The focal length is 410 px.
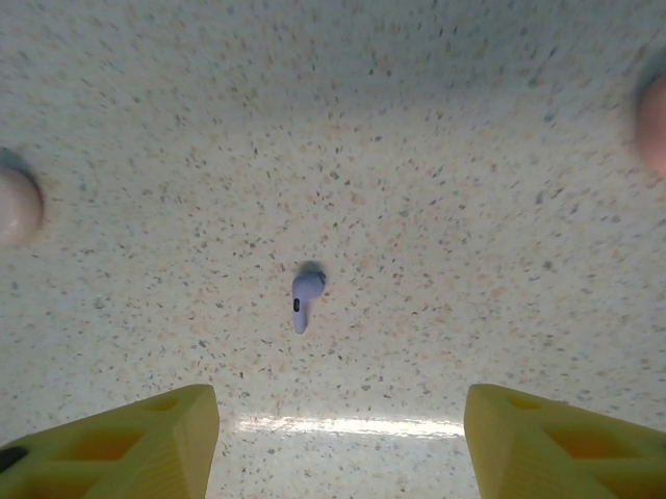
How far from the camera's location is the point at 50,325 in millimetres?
259

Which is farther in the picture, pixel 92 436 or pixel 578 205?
pixel 578 205

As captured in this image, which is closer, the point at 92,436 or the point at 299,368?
the point at 92,436

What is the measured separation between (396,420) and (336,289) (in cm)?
7.7

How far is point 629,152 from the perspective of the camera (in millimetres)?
178

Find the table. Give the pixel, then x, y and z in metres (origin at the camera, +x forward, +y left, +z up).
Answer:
(468, 156), at (0.193, -0.064, 0.046)

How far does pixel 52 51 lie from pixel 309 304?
0.210 metres

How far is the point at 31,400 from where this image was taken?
27.1 centimetres

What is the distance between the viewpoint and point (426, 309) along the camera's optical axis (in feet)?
0.677

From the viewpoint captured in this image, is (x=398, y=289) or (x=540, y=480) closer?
(x=540, y=480)

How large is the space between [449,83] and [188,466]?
7.29 inches

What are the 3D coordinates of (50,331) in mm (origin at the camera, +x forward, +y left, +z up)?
(260, 183, -50)

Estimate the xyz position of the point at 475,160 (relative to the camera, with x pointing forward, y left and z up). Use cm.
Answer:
(19.3, -6.7, 4.4)

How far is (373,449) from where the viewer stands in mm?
222

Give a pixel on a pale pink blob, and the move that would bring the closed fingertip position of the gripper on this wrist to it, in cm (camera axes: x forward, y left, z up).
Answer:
(16, 208), offset (14.0, 18.5, 6.1)

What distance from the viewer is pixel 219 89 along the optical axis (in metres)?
0.216

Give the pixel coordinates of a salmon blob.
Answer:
[655,125]

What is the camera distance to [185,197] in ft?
0.747

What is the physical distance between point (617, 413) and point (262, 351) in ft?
0.592

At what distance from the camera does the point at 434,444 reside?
0.214 metres
